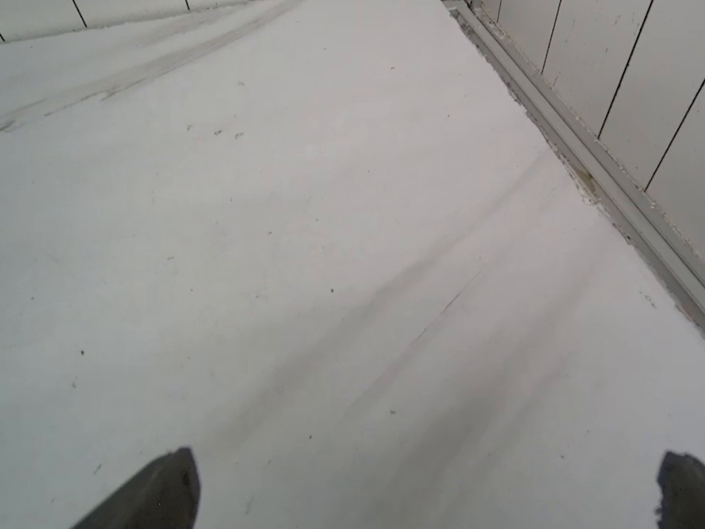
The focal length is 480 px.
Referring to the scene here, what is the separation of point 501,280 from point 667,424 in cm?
8.8

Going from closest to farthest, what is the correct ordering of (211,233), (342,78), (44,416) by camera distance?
1. (44,416)
2. (211,233)
3. (342,78)

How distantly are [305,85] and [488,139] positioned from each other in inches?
4.98

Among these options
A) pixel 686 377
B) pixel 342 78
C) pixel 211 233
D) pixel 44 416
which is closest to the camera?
pixel 686 377

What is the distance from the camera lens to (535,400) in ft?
0.641

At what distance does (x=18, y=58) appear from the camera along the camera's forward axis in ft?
1.154

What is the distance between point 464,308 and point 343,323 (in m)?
0.056

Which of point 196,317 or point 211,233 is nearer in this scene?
point 196,317

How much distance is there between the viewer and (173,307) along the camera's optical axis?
0.771 feet

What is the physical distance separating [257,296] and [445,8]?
0.881 ft

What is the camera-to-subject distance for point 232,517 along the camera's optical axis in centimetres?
18.7

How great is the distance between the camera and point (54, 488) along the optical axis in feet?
0.653

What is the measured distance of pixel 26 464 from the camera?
205 mm

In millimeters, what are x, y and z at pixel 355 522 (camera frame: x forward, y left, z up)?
(180, -3, -83)

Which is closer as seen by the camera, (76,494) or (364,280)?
(76,494)

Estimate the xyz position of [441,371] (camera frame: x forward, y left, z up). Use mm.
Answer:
(206, -39, -42)

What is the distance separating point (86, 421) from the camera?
211 mm

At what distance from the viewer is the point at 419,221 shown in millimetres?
251

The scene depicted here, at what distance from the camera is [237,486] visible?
0.192 metres

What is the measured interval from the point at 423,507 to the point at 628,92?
0.899 feet

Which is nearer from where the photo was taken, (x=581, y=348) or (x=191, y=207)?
(x=581, y=348)

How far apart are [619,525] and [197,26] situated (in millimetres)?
382

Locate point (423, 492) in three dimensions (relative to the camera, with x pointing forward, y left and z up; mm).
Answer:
(183, -27, -77)
